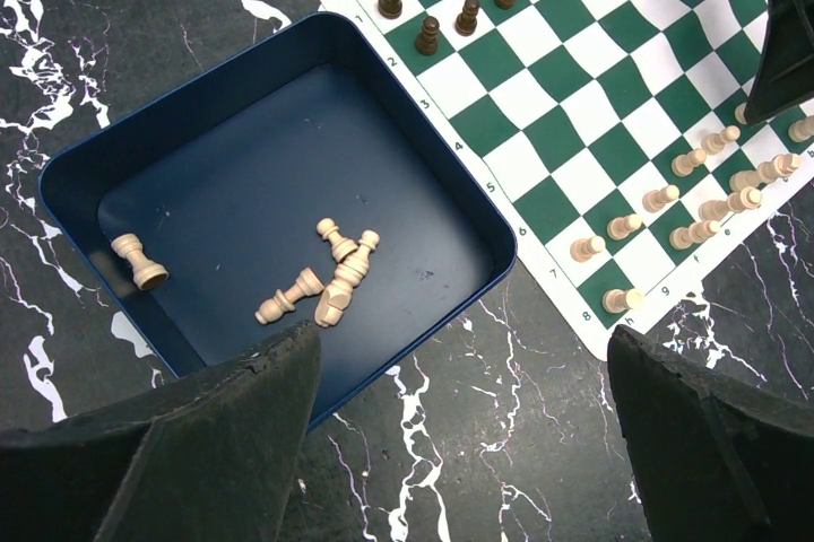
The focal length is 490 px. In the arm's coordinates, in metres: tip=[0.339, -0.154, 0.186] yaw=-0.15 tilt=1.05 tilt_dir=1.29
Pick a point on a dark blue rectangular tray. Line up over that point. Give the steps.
Dark blue rectangular tray: pixel (294, 140)
Going straight down, the gripper lands at: (417, 341)
Error right in the image ≈ -0.075 m
Error up in the image ≈ 0.129 m
Image right, in the arm's axes = (cos(yaw), sin(yaw)) = (cos(-0.15), sin(-0.15)) = (0.989, -0.149)
Image up, in the arm's axes = (-sin(yaw), cos(yaw)) = (0.149, 0.989)
Move = error right × image right + error up × image up = -0.075 × (0.989, -0.149) + 0.129 × (0.149, 0.989) = (-0.055, 0.139) m
Goal = tip + move = (0.339, -0.154) + (-0.055, 0.139) = (0.284, -0.015) m
Length of the move = √((-0.055)² + 0.139²) = 0.149 m
Lined up before the move (within 0.02 m)? 0.149 ≥ 0.02, so no
